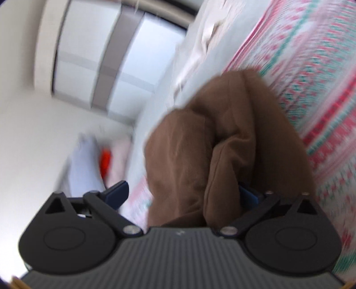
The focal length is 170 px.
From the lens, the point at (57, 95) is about 79.5 inches away.
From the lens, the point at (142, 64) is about 72.1 inches away.
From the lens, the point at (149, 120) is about 43.8 inches away.
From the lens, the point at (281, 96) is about 8.1 inches away.
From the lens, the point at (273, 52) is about 9.3 inches away.
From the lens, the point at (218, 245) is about 1.9 inches away.
